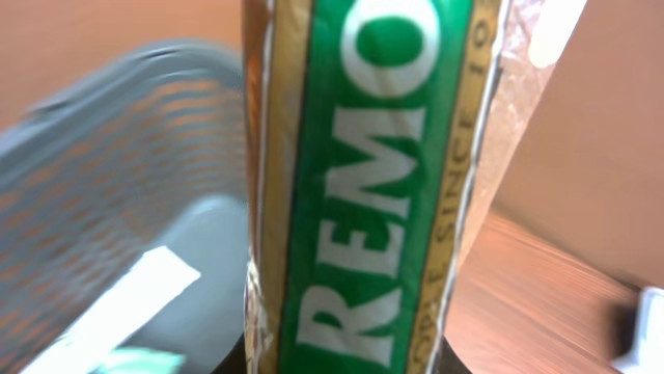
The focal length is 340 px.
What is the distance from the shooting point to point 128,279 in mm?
431

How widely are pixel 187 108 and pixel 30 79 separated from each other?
9.81 inches

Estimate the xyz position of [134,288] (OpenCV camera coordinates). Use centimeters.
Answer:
(-25.0, 12.6, 42.0)

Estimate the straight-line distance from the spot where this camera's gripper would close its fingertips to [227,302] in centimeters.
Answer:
40.3

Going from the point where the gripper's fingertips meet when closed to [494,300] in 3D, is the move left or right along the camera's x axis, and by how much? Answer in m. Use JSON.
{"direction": "right", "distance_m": 0.265}

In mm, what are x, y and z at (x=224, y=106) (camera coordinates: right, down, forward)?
(-128, -96, 398)

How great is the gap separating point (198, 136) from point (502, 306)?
52.9 centimetres

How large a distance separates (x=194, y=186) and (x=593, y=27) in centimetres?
56.0

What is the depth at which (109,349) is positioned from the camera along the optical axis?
38.1 centimetres

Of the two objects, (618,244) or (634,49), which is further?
(618,244)

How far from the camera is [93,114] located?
11.99 inches

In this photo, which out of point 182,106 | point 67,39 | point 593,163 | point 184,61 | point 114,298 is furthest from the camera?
point 593,163

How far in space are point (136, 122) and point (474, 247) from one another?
0.551 meters

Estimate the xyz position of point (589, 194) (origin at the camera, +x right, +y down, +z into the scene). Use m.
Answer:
(0.416, 0.011, 0.540)

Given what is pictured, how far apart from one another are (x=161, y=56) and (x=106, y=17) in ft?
0.758

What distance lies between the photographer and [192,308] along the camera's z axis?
17.34 inches

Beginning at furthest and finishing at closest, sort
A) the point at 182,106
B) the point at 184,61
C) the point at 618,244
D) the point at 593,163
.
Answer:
the point at 618,244 → the point at 593,163 → the point at 182,106 → the point at 184,61

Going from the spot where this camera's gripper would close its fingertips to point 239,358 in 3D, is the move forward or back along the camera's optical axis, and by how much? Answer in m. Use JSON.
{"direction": "back", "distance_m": 0.034}

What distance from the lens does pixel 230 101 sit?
1.290 feet

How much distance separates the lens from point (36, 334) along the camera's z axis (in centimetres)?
36.0

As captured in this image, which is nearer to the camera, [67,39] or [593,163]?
[67,39]

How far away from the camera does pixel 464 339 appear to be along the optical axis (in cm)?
50.7

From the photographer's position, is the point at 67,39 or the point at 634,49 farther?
the point at 67,39

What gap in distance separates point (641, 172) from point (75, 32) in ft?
2.675

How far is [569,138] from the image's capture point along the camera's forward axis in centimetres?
50.7

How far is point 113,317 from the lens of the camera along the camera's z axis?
0.393 metres

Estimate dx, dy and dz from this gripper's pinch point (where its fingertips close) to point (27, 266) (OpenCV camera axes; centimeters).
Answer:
(-28.8, 4.1, 22.0)
